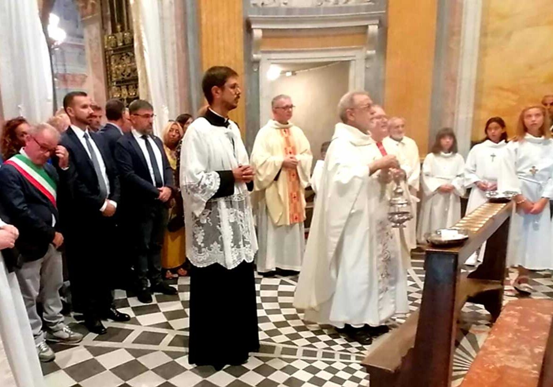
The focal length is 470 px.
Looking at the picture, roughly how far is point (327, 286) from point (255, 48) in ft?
12.6

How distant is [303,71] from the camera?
8711mm

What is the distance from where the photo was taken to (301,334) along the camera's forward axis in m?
3.62

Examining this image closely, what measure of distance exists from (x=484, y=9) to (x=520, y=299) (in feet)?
15.3

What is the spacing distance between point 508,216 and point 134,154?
3.07 metres

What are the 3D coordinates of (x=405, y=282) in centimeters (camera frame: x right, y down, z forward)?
(99, 69, 359)

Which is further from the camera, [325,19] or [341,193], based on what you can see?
[325,19]

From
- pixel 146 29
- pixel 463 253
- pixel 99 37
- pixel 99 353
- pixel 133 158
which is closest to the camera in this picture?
pixel 463 253

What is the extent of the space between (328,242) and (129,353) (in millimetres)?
1635

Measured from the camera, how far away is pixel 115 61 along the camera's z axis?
6203 mm

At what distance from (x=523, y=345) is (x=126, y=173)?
10.6 ft

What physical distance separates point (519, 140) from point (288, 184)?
233 cm

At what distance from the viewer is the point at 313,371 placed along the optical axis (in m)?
3.06

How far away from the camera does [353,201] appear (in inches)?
131

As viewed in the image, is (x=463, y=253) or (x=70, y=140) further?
(x=70, y=140)

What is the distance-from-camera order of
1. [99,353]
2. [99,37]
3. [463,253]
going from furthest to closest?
[99,37]
[99,353]
[463,253]

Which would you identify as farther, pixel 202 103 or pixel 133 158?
pixel 202 103

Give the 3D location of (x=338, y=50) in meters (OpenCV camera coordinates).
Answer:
(0.87, -2.00, 6.52)

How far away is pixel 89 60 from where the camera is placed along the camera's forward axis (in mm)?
6719

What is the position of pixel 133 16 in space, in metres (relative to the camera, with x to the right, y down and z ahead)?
(-1.73, -2.13, 5.61)

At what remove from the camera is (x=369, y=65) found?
6531 millimetres

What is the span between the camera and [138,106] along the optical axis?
13.6 ft

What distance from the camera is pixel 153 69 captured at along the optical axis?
566 cm
